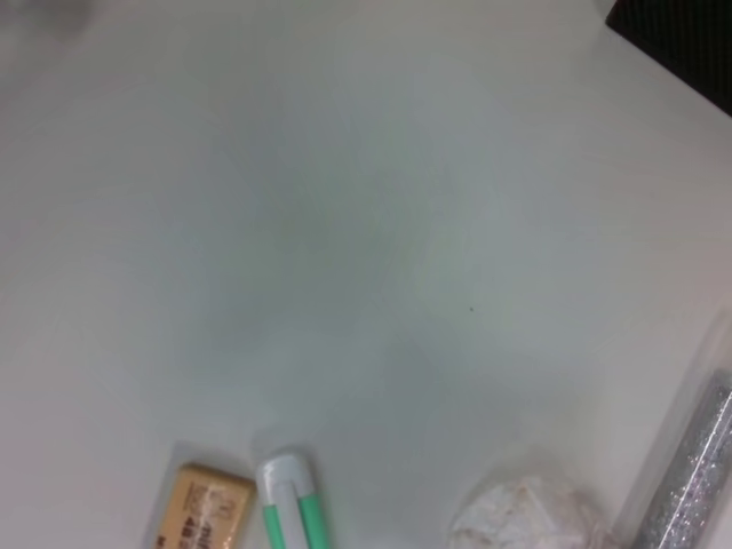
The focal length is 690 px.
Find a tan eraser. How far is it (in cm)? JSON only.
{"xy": [205, 516], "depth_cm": 19.3}
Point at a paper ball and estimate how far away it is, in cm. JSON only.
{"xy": [526, 516], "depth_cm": 19.6}
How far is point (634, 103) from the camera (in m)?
0.217
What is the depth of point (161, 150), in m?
0.221
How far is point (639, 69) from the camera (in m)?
0.218
